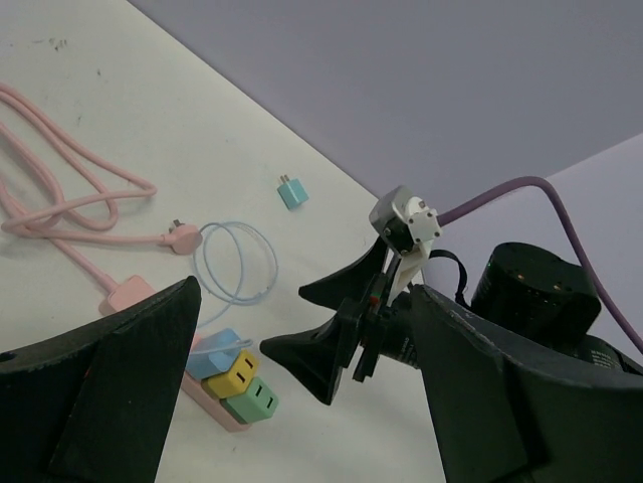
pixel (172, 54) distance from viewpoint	24.0 in
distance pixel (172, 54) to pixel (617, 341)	36.6 in
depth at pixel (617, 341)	28.6 in
